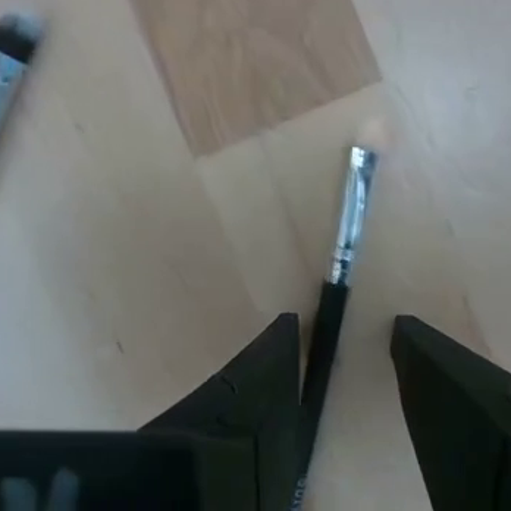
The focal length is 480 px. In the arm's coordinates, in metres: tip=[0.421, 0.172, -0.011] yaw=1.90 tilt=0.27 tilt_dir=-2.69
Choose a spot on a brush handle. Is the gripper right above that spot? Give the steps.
Brush handle: at (338, 262)
Spot straight below the gripper: (349, 331)
Error right in the picture ≈ -0.003 m
Error up in the picture ≈ 0.016 m
Picture right, in the arm's axes = (cos(yaw), sin(yaw)) = (cos(1.90), sin(1.90)) = (-0.323, 0.946)
Picture up, in the arm's axes = (-sin(yaw), cos(yaw)) = (-0.946, -0.323)
Move = error right · picture right + error up · picture up = -0.003 · (-0.323, 0.946) + 0.016 · (-0.946, -0.323) = (-0.014, -0.008) m
Target = tip + move = (0.421, 0.172) + (-0.014, -0.008) = (0.407, 0.164) m
Length of the move = √((-0.014)² + (-0.008)²) = 0.016 m
Lined up (within 0.02 m)? 0.016 < 0.02, so yes
